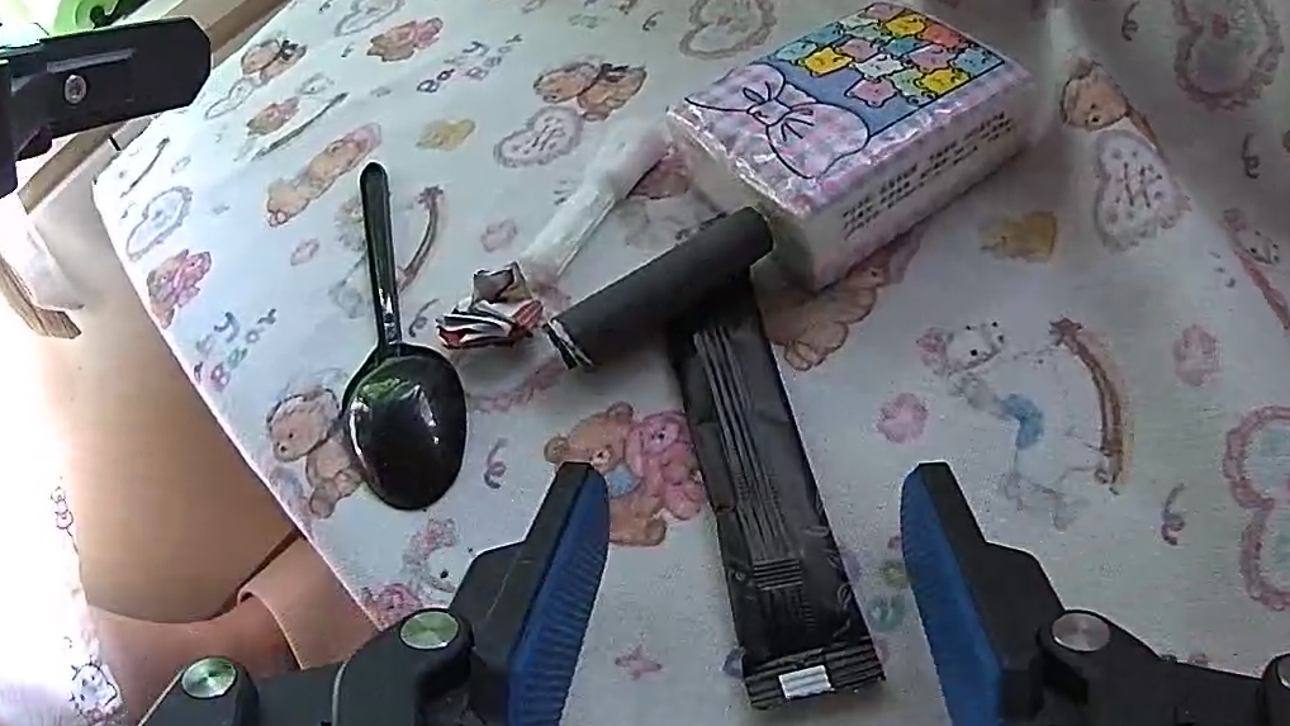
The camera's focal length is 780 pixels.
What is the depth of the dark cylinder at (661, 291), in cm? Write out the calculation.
True span ≈ 4.9 cm
Edge pixels: (559, 353), (768, 228)
Span in the image = √((768 - 559)² + (353 - 228)²) = 244 px
Distance = focal length · true span / span in the image = 780 · 4.9 / 244 = 15.7 cm
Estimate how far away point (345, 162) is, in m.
0.221
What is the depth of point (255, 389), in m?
0.164
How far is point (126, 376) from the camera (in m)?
0.366
